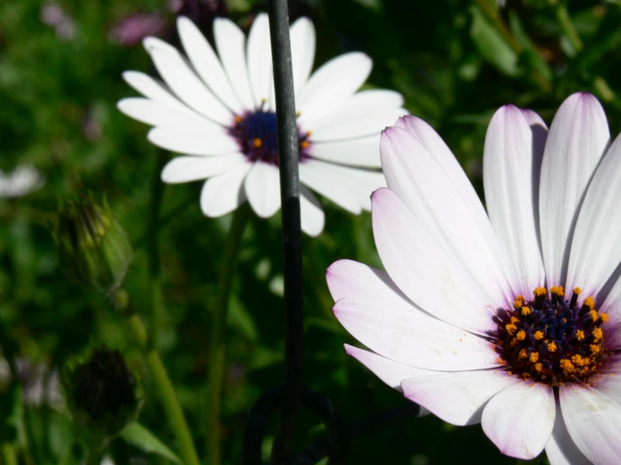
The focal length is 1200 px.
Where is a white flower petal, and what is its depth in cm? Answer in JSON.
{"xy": [568, 177], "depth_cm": 17.6}
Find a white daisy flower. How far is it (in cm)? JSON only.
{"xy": [247, 125], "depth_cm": 22.5}
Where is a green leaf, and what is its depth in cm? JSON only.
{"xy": [492, 44], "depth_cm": 26.4}
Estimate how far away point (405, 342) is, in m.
0.16
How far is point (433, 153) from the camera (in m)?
0.17
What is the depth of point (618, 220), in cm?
17.6
